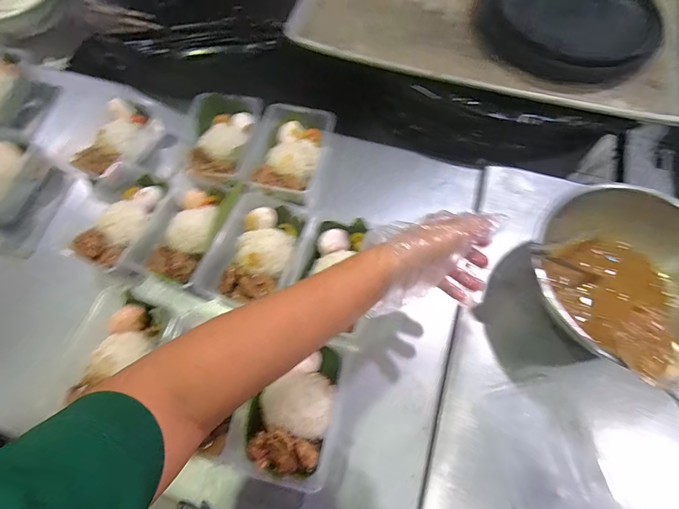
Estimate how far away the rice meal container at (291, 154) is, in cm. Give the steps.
Endpoints: (305, 107), (275, 197)
Real size ~ 16.0 cm
Apparent size = sqrt((305 - 275)**2 + (197 - 107)**2) = 95 px
Focal length ~ 360 px
Depth = focal length * real size / apparent size = 360 * 16.0 / 95 = 60.6 cm
